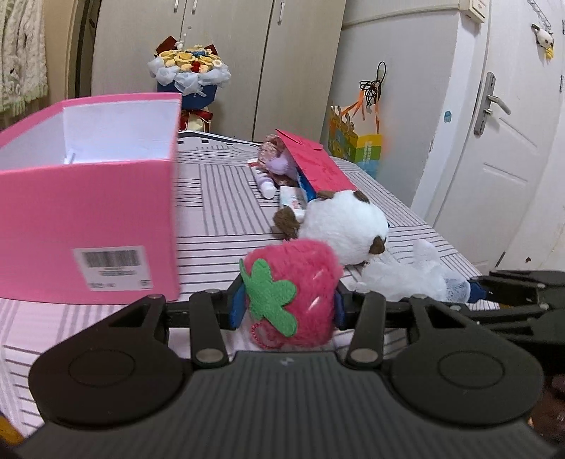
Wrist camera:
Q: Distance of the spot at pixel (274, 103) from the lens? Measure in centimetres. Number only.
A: 108.9
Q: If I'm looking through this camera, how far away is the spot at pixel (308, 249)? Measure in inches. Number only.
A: 5.5
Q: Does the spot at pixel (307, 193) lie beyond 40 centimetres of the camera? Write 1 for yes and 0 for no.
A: 0
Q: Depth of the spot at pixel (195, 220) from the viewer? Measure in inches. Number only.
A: 11.0
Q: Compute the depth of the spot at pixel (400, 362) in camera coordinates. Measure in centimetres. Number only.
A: 5.2
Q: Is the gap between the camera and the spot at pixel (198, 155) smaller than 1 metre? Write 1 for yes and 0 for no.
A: 1
